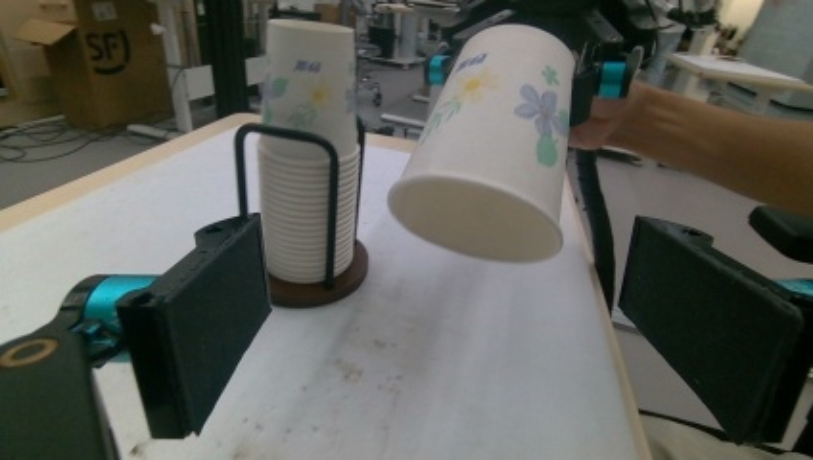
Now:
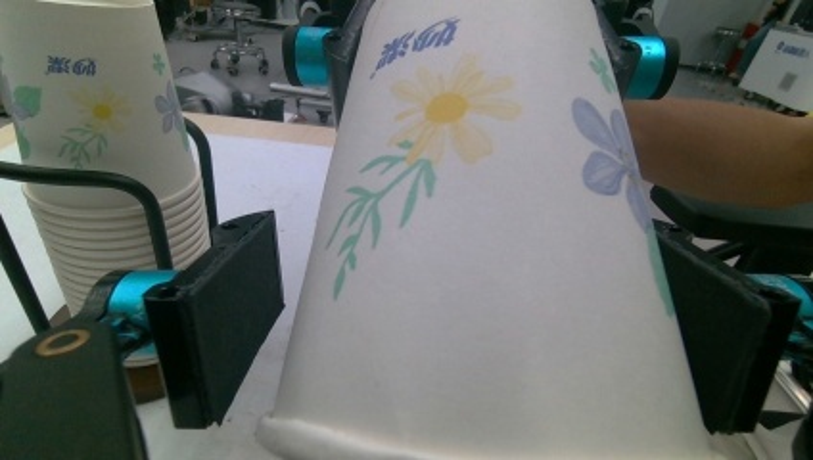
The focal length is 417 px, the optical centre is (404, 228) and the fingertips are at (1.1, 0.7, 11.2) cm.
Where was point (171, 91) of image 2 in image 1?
[353, 87]
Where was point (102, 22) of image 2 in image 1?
[329, 40]
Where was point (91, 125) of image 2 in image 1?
[309, 104]
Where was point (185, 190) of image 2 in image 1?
[351, 156]
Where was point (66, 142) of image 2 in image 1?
[293, 113]
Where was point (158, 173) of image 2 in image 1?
[339, 141]
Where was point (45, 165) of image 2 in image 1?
[279, 126]
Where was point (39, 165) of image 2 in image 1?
[276, 126]
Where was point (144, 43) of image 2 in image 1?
[346, 54]
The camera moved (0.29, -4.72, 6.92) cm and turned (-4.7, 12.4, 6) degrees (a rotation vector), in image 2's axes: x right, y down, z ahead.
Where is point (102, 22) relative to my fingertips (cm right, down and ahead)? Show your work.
Match in image 1: (329, 40)
Lens distortion: small
With the camera's turn undone = (329, 40) rotated by (4.7, -12.4, -6) degrees = (201, -4)
Parallax in x = 201 - 102 = 99 px
Pixels from centre = 201 - 404 = -203 px
Depth = (focal length * move right - pixels from centre * move ahead) / parallax = (417 * 0.29 - (-203) * 6.92) / 99 = (120.93 - (-1404.76)) / 99 = 1525.69 / 99 = 15.4 cm
Right of the camera: about -11.3 cm
Down from the camera: about -7.7 cm
Offset = (right, down, depth) - fingertips = (-11.3, -7.7, 15.4) - (1.1, 0.7, 11.2) = (-12.4, -8.4, 4.2) cm
Would the fingertips close on that exact spot? no
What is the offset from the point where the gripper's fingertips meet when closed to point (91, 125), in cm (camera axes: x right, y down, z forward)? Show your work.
Match in image 1: (309, 104)
Lens distortion: small
With the camera's turn undone = (309, 104) rotated by (4.7, -12.4, -6) degrees = (187, 71)
Parallax in x = 187 - 91 = 96 px
Pixels from centre = 187 - 404 = -217 px
Depth = (focal length * move right - pixels from centre * move ahead) / parallax = (417 * 0.29 - (-217) * 6.92) / 96 = (120.93 - (-1501.64)) / 96 = 1622.57 / 96 = 16.9 cm
Right of the camera: about -12.9 cm
Down from the camera: about -4.2 cm
Offset = (right, down, depth) - fingertips = (-12.9, -4.2, 16.9) - (1.1, 0.7, 11.2) = (-14.0, -4.9, 5.7) cm
Would the fingertips close on that exact spot? no
